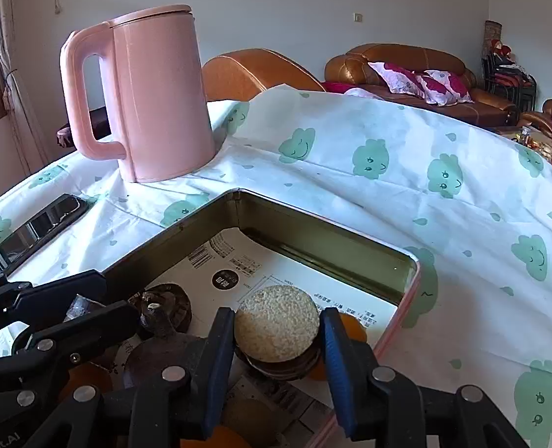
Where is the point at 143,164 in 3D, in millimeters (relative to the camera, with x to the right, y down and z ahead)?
(-163, -76, 345)

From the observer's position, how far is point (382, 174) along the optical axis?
33.1cm

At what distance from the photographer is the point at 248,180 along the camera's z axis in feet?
1.02

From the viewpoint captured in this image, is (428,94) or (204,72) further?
(428,94)

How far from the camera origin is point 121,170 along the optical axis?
0.36 m

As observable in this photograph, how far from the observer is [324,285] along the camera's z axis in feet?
0.67

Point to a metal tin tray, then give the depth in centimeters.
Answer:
[321,239], 20.6 centimeters

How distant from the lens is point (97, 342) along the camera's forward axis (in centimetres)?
10.2

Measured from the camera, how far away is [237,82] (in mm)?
1260

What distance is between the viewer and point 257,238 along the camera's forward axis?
9.77 inches

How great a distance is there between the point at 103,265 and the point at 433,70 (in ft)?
10.72

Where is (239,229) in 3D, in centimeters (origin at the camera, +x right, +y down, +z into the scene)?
(-3.0, 0.4, 25.2)

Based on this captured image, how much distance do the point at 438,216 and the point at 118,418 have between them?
0.29 meters

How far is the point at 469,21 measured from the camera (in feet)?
8.85

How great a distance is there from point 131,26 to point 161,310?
30.6 centimetres

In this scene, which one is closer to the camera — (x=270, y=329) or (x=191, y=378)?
(x=191, y=378)

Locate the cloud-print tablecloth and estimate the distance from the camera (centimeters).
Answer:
[493,244], 22.9 centimeters

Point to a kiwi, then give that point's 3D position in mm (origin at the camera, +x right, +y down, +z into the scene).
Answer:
[254,421], at (-9, 87, 113)

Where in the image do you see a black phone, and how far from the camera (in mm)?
(35, 232), 268 mm

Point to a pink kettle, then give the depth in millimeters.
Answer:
(148, 97), 306 millimeters

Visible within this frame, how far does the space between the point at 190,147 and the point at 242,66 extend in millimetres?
1063

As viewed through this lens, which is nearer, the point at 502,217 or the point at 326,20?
the point at 502,217
